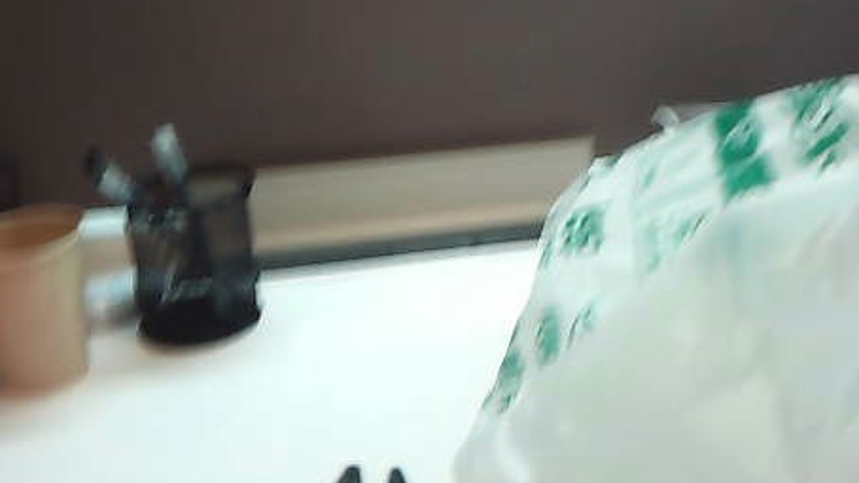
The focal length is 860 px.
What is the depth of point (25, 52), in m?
0.705
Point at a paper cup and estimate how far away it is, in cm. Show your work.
Pixel: (19, 256)
Edge pixels: (17, 212), (23, 389)
Size in pixels = √((23 - 17)² + (389 - 212)²) = 177 px
Actual size ≈ 11.0 cm
Depth = focal length × actual size / size in pixels = 860 × 11.0 / 177 = 53.4 cm
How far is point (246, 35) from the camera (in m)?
0.735
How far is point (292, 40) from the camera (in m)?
0.744
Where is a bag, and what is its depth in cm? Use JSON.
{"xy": [793, 419], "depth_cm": 30.4}
